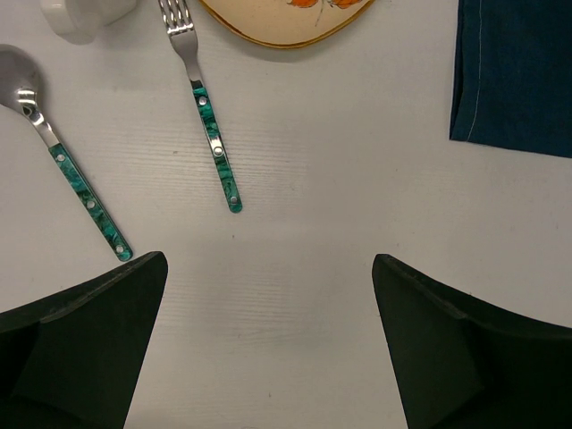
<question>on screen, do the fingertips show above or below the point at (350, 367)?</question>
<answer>Above.</answer>
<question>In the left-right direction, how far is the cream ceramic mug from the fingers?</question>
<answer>Left 12.9 cm.</answer>
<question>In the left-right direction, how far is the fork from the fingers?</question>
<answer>Left 9.1 cm.</answer>
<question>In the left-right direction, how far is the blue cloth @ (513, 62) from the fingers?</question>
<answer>Right 24.0 cm.</answer>
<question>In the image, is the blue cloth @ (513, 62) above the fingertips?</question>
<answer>Yes.</answer>
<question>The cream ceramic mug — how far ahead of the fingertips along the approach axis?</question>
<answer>16.0 cm.</answer>
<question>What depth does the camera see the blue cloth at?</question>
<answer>35.3 cm.</answer>
